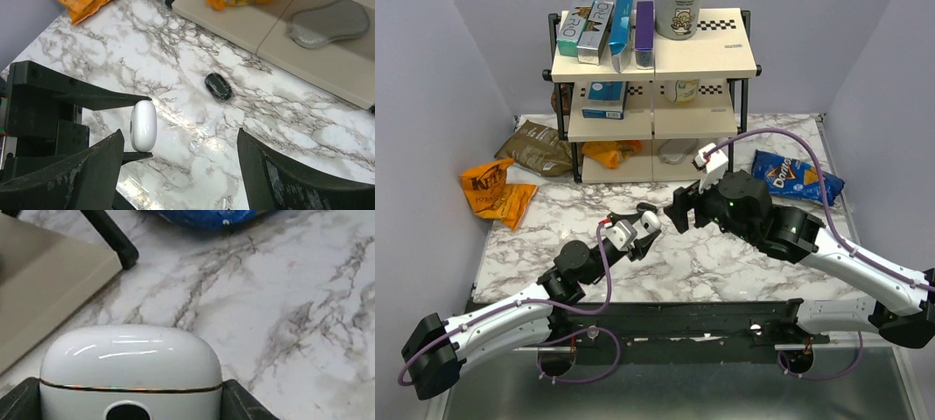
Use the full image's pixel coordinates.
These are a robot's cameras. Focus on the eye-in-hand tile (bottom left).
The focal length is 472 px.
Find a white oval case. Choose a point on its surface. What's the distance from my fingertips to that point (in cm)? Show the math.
Where the fingertips would meet: pixel (133, 392), depth ≈ 14.9 cm
White oval case: pixel (131, 357), depth ≈ 12.9 cm
Forward = object depth − fingertip depth = 12.9 − 14.9 = -2.0 cm
Right of the fingertips ≈ 0.0 cm
Down from the fingertips ≈ -1.2 cm
Total distance = √(forward² + right² + down²) = √((-2.0)² + 0.0² + (-1.2)²) = 2.3 cm
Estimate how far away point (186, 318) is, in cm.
49.3
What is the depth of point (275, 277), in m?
0.524
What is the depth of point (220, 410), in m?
0.137
